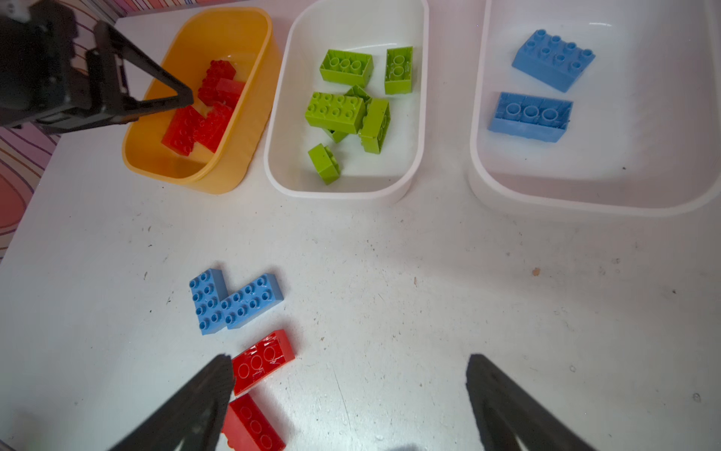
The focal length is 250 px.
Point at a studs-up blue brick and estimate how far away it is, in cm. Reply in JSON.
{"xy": [549, 58], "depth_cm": 26.4}
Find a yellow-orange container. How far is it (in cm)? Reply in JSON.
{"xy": [226, 33], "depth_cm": 38.4}
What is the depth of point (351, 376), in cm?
25.2
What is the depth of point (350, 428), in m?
0.240
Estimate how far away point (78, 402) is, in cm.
32.2
